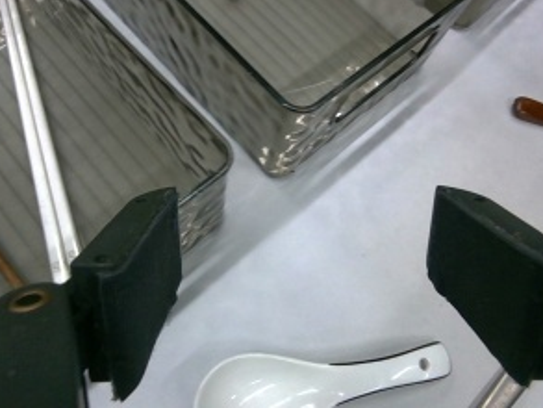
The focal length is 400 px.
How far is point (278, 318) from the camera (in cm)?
21.4
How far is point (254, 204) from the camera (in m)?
0.24
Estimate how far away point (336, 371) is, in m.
0.20
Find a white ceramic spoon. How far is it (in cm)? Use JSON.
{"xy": [256, 381], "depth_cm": 19.6}
